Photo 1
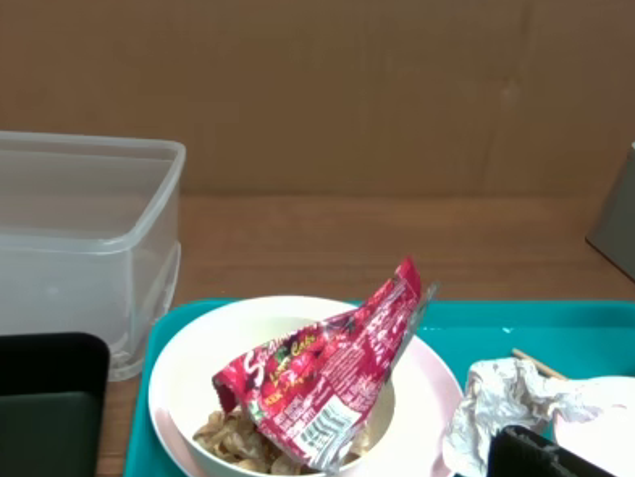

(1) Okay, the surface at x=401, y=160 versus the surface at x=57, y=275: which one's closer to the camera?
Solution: the surface at x=57, y=275
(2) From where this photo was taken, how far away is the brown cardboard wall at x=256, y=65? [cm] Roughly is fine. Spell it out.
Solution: fifty-six centimetres
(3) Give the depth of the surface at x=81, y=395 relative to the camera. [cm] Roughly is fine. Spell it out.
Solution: thirty-one centimetres
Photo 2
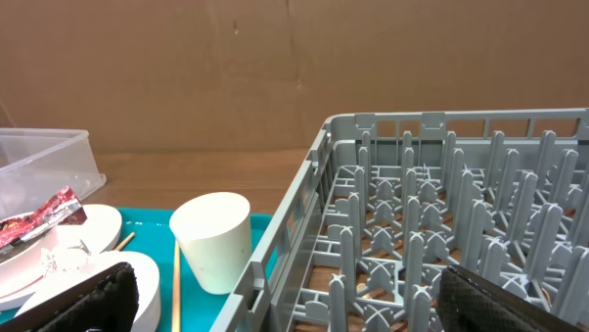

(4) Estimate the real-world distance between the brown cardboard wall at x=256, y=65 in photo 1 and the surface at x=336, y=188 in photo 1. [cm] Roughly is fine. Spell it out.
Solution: seventeen centimetres
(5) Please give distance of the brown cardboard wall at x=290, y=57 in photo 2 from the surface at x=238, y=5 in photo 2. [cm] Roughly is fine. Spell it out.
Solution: thirteen centimetres
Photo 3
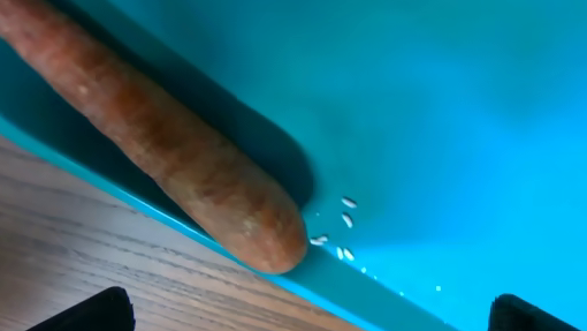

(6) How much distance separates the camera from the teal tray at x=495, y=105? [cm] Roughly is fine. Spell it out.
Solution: twelve centimetres
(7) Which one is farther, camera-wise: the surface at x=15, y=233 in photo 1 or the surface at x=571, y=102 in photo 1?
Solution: the surface at x=571, y=102 in photo 1
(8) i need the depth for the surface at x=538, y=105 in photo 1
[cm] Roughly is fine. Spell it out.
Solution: sixty-four centimetres
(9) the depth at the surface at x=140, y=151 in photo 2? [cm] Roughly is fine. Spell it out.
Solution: seventy-five centimetres
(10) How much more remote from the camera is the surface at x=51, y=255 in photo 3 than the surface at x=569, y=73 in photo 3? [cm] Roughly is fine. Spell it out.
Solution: four centimetres
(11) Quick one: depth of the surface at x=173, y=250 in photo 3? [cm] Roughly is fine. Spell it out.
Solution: sixteen centimetres
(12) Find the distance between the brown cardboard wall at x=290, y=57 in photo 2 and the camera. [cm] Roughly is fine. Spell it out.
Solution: fifty-eight centimetres
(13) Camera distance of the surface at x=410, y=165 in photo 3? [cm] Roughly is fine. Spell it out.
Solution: fourteen centimetres
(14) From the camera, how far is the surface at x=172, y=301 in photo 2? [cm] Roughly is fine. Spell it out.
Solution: thirty-two centimetres
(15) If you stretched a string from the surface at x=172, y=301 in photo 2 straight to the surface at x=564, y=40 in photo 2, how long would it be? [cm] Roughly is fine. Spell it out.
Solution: sixty-six centimetres
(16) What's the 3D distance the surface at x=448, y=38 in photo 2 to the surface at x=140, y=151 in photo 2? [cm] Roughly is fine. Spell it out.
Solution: sixty-eight centimetres
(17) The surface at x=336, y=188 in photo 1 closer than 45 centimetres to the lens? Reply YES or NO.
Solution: NO
